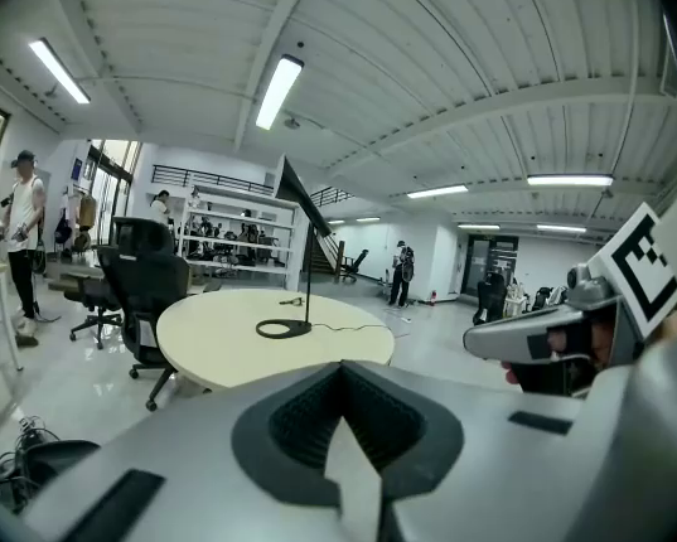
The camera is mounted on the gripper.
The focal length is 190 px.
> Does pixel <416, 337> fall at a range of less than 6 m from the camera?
Yep.
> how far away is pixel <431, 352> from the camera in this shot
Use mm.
Its depth is about 2438 mm.
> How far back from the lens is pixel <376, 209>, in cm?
598 cm, roughly.
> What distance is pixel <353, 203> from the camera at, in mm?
About 6296 mm.
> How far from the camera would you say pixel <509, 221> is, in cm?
432 cm, roughly.
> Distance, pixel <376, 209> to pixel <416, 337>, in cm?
Straight line: 435 cm.
